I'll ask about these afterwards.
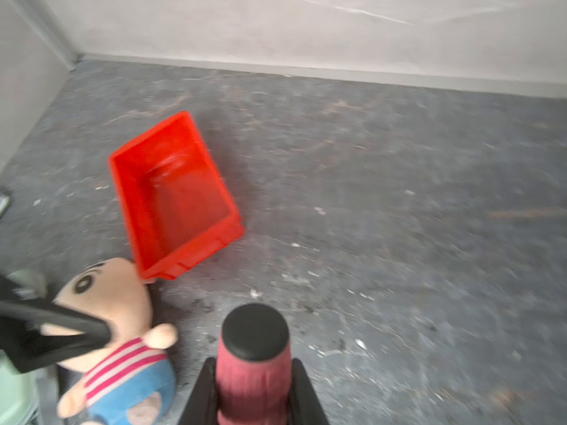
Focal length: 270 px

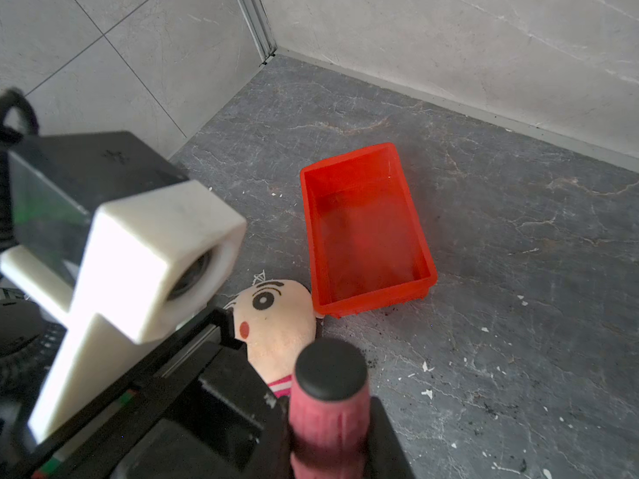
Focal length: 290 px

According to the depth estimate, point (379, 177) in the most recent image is forty-one centimetres from the camera.
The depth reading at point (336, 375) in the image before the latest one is twenty-eight centimetres.
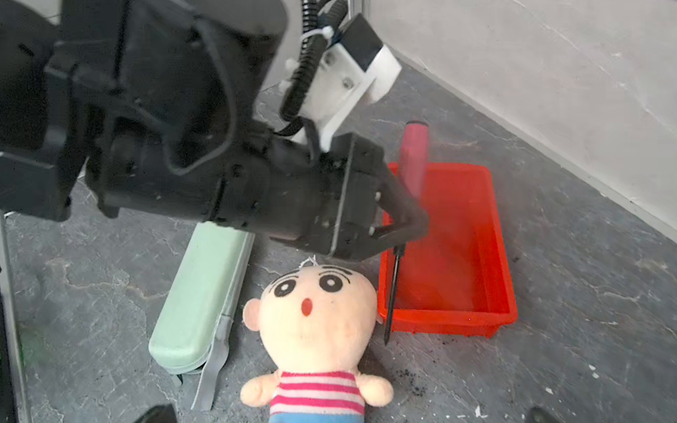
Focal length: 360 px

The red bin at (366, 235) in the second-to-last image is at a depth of forty centimetres.
